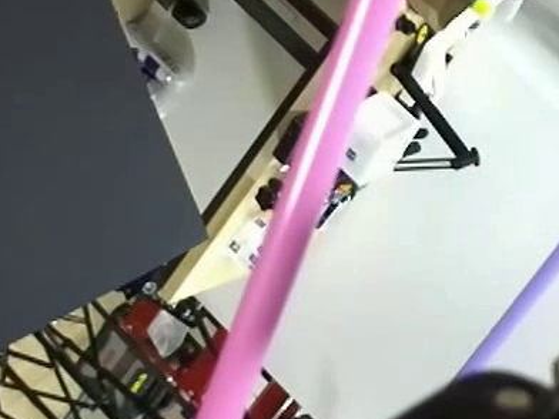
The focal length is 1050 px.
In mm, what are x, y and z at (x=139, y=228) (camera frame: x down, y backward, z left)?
(19, -1065, 131)

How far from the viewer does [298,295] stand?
255.7 centimetres

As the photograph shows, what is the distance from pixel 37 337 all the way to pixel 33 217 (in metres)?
2.58

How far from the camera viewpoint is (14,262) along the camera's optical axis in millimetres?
979

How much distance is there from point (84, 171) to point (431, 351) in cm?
151.0

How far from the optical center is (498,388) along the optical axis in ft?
0.39

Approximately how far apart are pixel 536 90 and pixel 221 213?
709mm

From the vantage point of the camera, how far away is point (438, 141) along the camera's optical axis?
2066 mm

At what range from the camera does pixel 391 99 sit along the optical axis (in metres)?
1.98

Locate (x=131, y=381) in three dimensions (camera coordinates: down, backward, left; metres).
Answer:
(0.557, -3.555, 0.459)

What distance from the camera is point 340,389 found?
8.398ft

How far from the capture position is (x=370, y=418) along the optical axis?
2534 mm

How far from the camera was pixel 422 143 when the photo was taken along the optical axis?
206.4cm

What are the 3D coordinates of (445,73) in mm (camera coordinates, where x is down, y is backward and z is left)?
(-288, -2188, -350)

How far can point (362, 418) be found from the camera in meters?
2.54

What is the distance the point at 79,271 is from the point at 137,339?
2543mm

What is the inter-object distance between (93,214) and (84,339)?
8.603 feet

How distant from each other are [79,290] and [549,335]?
1458mm
